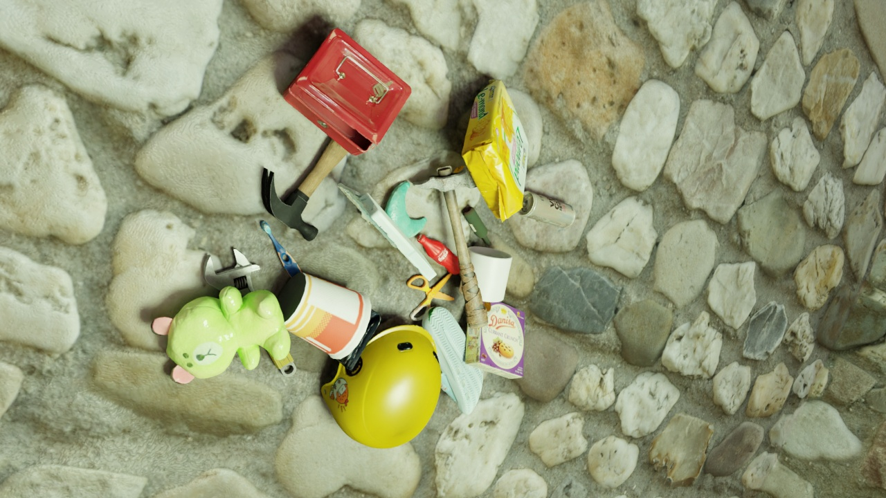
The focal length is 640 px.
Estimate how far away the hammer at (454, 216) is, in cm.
119.6
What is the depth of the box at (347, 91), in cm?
98.8
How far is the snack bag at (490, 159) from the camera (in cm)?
114.9
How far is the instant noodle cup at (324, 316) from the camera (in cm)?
107.9
